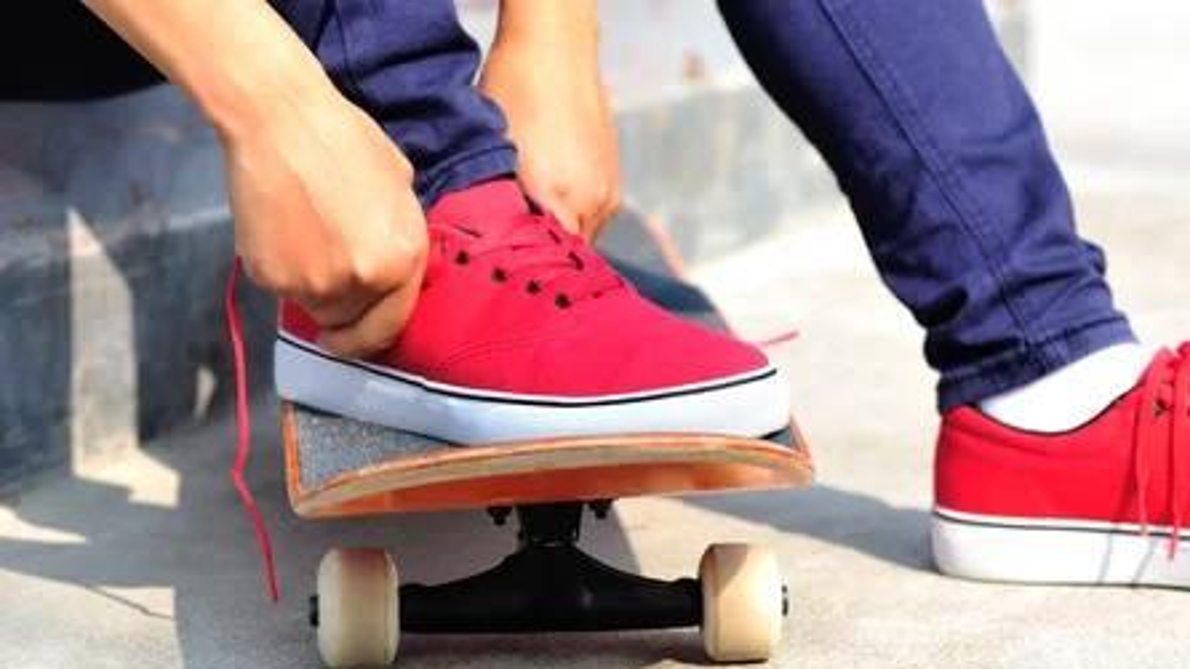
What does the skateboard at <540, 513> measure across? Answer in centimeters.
approx. 20.1 centimeters
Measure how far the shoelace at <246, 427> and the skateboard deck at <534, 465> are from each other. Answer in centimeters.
approx. 23.7 centimeters
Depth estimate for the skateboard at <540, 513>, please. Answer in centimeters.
approx. 135.7 centimeters
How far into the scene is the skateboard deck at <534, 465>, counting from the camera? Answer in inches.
approx. 49.2 inches
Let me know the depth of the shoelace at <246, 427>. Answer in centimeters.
approx. 143.5 centimeters
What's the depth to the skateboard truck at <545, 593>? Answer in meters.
approx. 1.339 meters
